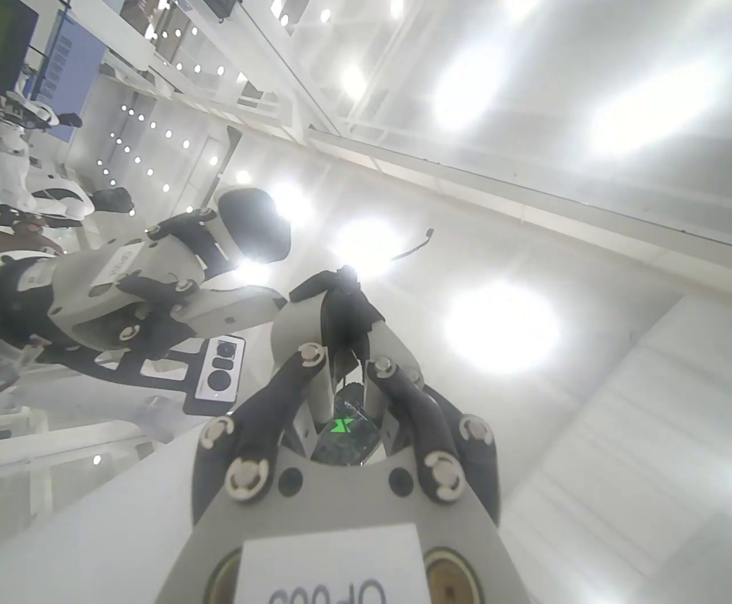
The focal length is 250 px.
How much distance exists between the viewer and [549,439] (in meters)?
1.732

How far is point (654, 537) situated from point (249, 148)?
6.440 meters

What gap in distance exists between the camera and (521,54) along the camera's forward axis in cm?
245.1

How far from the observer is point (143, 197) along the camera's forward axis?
6.063 meters

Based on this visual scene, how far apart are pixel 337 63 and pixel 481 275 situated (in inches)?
137.71

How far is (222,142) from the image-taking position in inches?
213.85

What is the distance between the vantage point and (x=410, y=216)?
2.760m

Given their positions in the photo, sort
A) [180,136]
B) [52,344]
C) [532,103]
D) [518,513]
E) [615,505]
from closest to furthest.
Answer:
[52,344]
[615,505]
[518,513]
[532,103]
[180,136]

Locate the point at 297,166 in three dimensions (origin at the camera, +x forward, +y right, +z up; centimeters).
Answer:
(392.9, -83.8, 205.3)

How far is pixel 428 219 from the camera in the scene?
104.75 inches

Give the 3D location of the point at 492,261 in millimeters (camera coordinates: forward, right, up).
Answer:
(2269, 1246, 346)

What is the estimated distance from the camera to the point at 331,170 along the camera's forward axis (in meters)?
3.540

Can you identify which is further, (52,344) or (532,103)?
(532,103)

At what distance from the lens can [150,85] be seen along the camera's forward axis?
5.487 metres

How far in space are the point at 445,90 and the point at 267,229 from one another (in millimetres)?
3431

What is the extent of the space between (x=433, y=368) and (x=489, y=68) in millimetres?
2944

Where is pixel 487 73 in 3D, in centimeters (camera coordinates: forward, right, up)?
(249.2, 132.3, 221.1)

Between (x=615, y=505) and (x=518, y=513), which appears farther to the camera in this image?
(x=518, y=513)

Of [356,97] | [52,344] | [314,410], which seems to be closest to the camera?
[314,410]

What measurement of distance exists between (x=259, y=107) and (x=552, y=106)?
395.6 cm

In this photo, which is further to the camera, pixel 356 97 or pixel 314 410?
pixel 356 97

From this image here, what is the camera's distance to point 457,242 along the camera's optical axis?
2.487m

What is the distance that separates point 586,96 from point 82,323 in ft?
10.575
